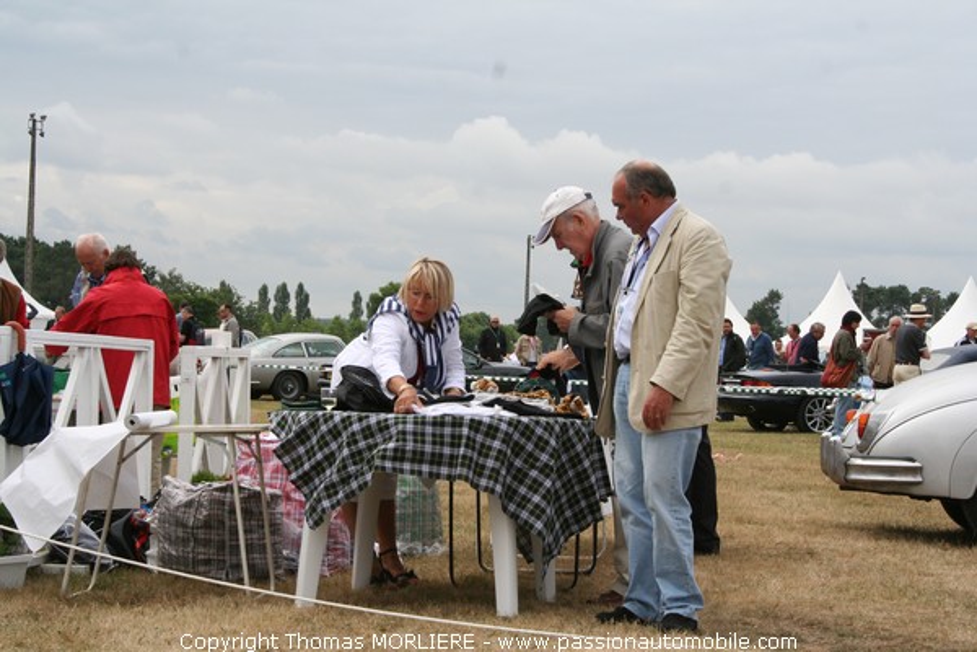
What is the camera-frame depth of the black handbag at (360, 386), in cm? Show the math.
Edge pixels: (335, 400), (393, 400)
True span across the view ≈ 25.5 cm
Span in the image = 393 − 335 = 58 px
Focal length ≈ 1450 px
Distance from the camera = focal length × true span ÷ span in the image = 1450 × 25.5 ÷ 58 = 637.5 cm
